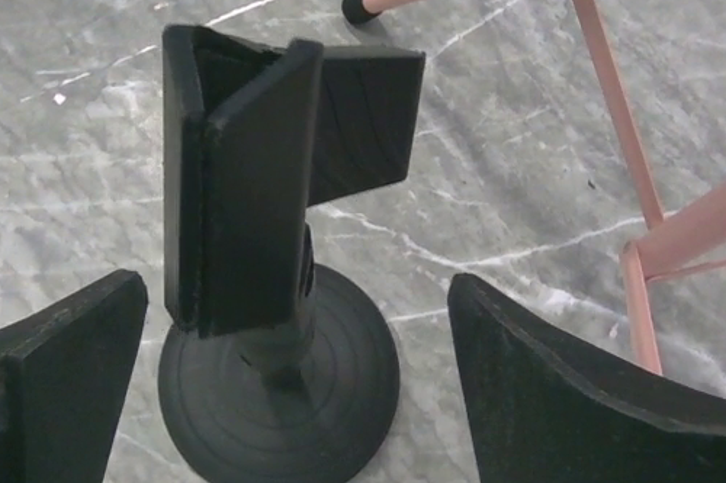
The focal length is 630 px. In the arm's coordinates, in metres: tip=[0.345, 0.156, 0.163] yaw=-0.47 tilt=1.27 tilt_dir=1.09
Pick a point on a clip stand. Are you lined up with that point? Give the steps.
Clip stand: at (234, 285)
Spot straight below the gripper: (292, 289)
Offset right in the image ≈ -0.007 m
Offset up in the image ≈ -0.020 m
Image right, in the arm's axes = (cos(yaw), sin(yaw)) = (cos(-0.47), sin(-0.47)) = (0.892, -0.453)
Image up, in the arm's axes = (-sin(yaw), cos(yaw)) = (0.453, 0.892)
Move = offset right * image right + offset up * image up = -0.007 * (0.892, -0.453) + (-0.020) * (0.453, 0.892) = (-0.015, -0.015) m
Target = tip + move = (0.345, 0.156) + (-0.015, -0.015) = (0.330, 0.141) m
Distance to move = sqrt((-0.015)^2 + (-0.015)^2) = 0.021 m
Lined up (within 0.02 m)? 0.021 >= 0.02, so no
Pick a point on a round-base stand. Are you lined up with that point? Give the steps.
Round-base stand: at (276, 437)
Spot straight below the gripper: (292, 289)
Offset right in the image ≈ -0.007 m
Offset up in the image ≈ -0.025 m
Image right, in the arm's axes = (cos(yaw), sin(yaw)) = (cos(-0.47), sin(-0.47)) = (0.892, -0.453)
Image up, in the arm's axes = (-sin(yaw), cos(yaw)) = (0.453, 0.892)
Move = offset right * image right + offset up * image up = -0.007 * (0.892, -0.453) + (-0.025) * (0.453, 0.892) = (-0.018, -0.019) m
Target = tip + move = (0.345, 0.156) + (-0.018, -0.019) = (0.327, 0.137) m
Distance to move = sqrt((-0.018)^2 + (-0.019)^2) = 0.026 m
Lined up (within 0.02 m)? 0.026 >= 0.02, so no
